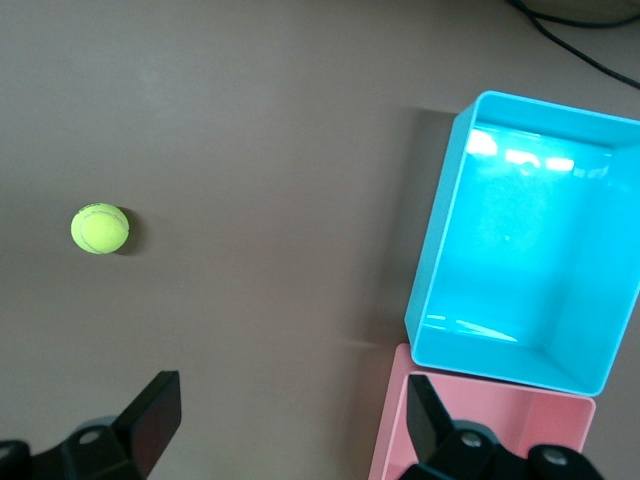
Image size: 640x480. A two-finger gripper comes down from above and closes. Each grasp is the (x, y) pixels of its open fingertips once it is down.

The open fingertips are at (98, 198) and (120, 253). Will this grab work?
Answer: Yes

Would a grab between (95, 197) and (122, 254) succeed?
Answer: Yes

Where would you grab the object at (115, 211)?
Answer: [[94, 197], [115, 257]]

